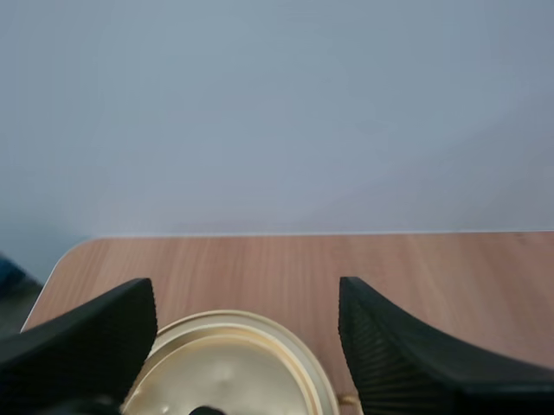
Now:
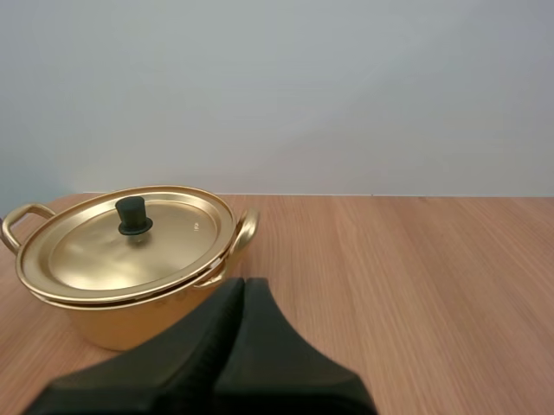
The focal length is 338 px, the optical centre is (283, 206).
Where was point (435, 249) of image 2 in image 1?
[549, 340]
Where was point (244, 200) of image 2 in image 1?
[301, 247]
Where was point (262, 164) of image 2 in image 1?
[324, 208]
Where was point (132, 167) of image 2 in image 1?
[159, 216]
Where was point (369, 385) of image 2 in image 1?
out of view
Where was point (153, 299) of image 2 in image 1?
out of view
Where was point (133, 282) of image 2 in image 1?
out of view
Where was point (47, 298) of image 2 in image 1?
out of view
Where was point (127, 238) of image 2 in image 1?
out of view
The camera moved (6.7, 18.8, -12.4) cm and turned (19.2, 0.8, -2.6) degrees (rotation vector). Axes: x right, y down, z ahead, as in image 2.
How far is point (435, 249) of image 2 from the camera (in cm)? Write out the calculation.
Match in image 1: (549, 340)
Lens distortion: small
Corrected for the turn = (549, 340) rotated by (-19.2, -0.8, 2.6) degrees = (592, 511)
Parallax in y = 511 - 249 = 262 px
Pixels from centre = 511 - 206 = 305 px
Depth = (focal length * move down - pixels from centre * move ahead) / parallax = (338 * 18.8 - 305 * (-12.4)) / 262 = (6354.4 - (-3782)) / 262 = 10136.4 / 262 = 38.7 cm
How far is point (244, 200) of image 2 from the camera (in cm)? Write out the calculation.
Match in image 1: (301, 247)
Lens distortion: small
Corrected for the turn = (301, 247) rotated by (-19.2, -0.8, 2.6) degrees = (293, 372)
Parallax in y = 372 - 200 = 172 px
Pixels from centre = 372 - 206 = 166 px
Depth = (focal length * move down - pixels from centre * move ahead) / parallax = (338 * 18.8 - 166 * (-12.4)) / 172 = (6354.4 - (-2058.4)) / 172 = 8412.8 / 172 = 48.9 cm
